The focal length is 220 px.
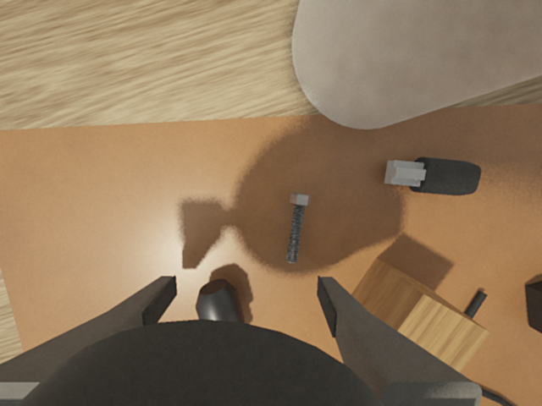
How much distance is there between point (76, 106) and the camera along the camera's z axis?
0.347 ft

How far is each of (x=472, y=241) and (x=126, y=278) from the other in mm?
196

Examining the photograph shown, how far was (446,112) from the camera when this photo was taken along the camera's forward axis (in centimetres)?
11.4

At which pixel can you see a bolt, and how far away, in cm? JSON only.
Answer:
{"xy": [296, 224], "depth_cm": 11.3}

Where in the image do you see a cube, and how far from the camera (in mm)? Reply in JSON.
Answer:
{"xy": [420, 315], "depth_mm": 90}

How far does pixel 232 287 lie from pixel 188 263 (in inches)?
1.12

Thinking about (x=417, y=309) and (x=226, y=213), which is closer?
(x=417, y=309)

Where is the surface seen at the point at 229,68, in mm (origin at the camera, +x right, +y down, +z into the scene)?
(-20, -65, 106)

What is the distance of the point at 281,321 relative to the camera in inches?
5.08

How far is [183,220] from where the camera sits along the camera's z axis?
0.383ft

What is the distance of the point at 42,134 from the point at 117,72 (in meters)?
0.05

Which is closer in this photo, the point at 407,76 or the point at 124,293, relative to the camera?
the point at 407,76

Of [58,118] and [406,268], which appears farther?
[406,268]

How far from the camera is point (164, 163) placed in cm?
11.2

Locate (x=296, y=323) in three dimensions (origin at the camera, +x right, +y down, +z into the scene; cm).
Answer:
(1.5, 7.1, 13.0)

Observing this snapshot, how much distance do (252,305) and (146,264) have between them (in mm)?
63

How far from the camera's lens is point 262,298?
126mm

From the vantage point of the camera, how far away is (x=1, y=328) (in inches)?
4.79

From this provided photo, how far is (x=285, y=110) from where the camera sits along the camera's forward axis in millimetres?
110

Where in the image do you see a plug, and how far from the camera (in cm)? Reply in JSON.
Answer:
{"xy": [219, 302], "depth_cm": 10.4}
